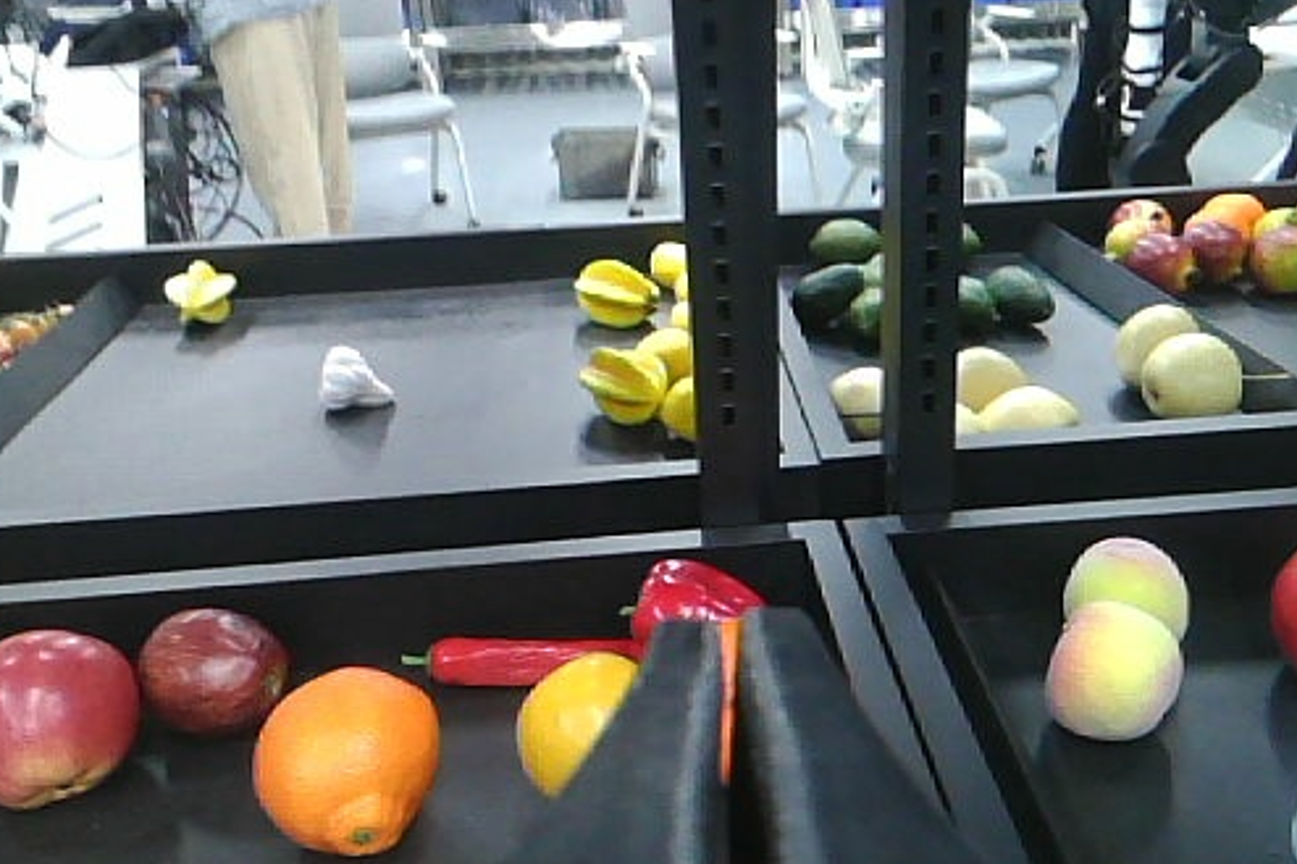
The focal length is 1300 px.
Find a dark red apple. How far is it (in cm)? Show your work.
Pixel: (213, 668)
Edge pixels: (212, 607), (212, 734)
Span in the image = 734 - 607 = 127 px
Physical span ~ 7.3 cm
Depth = focal length * physical span / span in the image = 1300 * 7.3 / 127 = 74.7 cm
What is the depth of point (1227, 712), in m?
0.783
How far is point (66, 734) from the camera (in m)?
0.709
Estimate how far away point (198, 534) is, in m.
0.921
